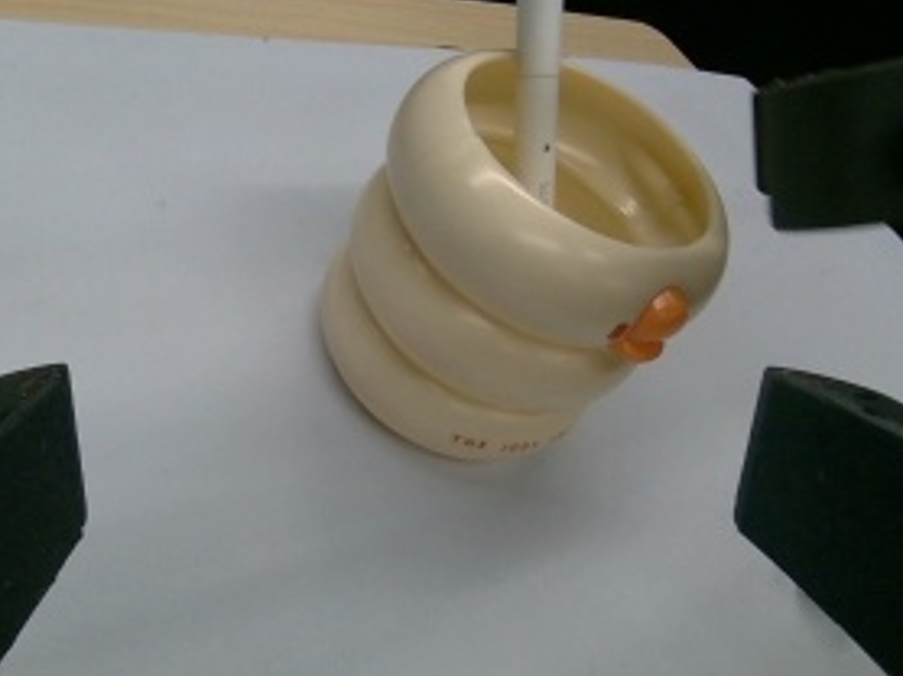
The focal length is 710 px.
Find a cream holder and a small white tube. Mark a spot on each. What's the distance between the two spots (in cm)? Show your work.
Cream holder: at (505, 297), depth ≈ 17.6 cm
Small white tube: at (534, 60), depth ≈ 19.9 cm
Offset across the image ≈ 7.2 cm
Depth offset = 19.9 - 17.6 = 2.3 cm
Distance = √(offset across the image² + depth offset²) = √(7.2² + 2.3²) = 7.6 cm
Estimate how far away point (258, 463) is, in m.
0.22
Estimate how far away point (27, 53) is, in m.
0.28
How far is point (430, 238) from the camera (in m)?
0.18
